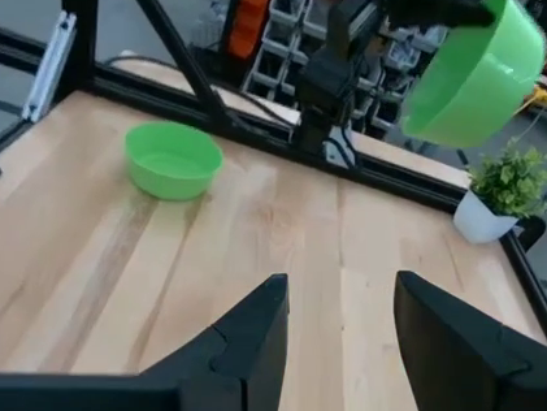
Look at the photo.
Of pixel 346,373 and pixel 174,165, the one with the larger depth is pixel 174,165.
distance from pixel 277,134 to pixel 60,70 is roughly 32.2 centimetres
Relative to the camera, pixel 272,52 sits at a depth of 227.4 centimetres.
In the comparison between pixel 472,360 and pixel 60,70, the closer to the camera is pixel 472,360.
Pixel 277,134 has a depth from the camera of 70.2 centimetres.
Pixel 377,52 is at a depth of 213.0 centimetres.
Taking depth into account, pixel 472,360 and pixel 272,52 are 236.5 centimetres apart.
